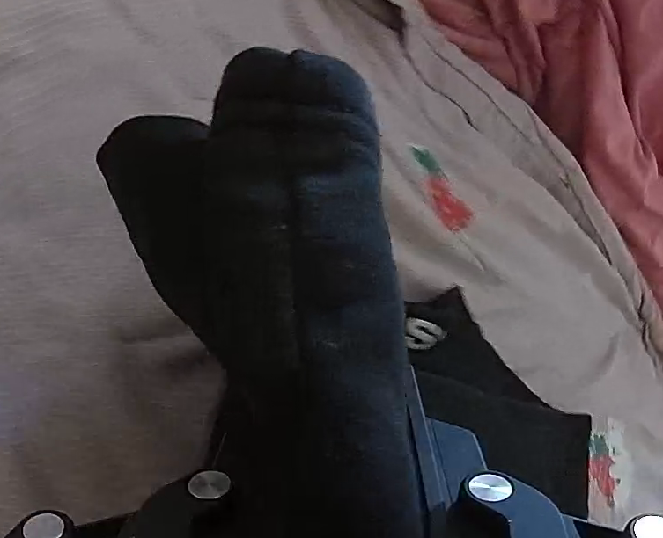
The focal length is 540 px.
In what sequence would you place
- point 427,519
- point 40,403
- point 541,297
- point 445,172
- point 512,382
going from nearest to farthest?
point 427,519 → point 40,403 → point 512,382 → point 445,172 → point 541,297

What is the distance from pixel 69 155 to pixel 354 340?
0.551 ft

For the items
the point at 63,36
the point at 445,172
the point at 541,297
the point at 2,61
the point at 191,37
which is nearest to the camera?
the point at 2,61

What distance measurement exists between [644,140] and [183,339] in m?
0.64

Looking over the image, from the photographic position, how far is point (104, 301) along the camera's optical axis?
0.628 feet

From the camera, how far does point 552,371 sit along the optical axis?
41.6 centimetres

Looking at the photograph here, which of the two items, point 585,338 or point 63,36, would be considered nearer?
point 63,36

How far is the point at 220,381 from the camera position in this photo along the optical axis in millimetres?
210

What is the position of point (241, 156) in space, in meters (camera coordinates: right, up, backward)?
(-0.017, 0.022, -0.102)

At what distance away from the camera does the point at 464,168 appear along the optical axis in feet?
1.43

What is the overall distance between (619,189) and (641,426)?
27.6cm

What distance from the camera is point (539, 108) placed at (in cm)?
58.3

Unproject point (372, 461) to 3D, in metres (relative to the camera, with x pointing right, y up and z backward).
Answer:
(0.006, -0.029, -0.077)

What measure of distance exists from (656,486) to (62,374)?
0.60 metres

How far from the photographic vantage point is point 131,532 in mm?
72

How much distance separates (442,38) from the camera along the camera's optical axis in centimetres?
45.7

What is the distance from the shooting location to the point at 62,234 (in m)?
0.19

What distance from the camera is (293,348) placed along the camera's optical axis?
8.7 centimetres

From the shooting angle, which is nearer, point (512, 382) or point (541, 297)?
point (512, 382)

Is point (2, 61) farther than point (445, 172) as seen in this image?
No

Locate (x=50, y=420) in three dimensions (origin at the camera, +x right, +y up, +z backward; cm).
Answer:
(-9.5, -5.2, -16.1)

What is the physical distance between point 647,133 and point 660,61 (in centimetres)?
12.4

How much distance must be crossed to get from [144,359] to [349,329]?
13.1 centimetres
